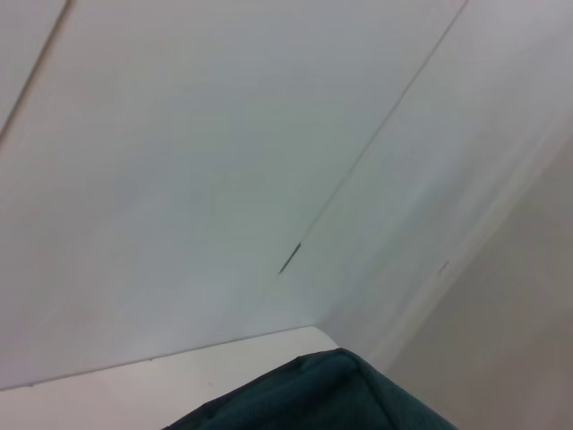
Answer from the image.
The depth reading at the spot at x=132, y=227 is thirty-eight centimetres.
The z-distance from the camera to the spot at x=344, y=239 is seventy centimetres.
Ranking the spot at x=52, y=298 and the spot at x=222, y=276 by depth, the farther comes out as the spot at x=222, y=276.
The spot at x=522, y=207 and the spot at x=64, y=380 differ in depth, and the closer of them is the spot at x=64, y=380.
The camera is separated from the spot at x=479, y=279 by one hundred fifty-seven centimetres.
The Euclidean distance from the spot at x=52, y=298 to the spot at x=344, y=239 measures forty centimetres.
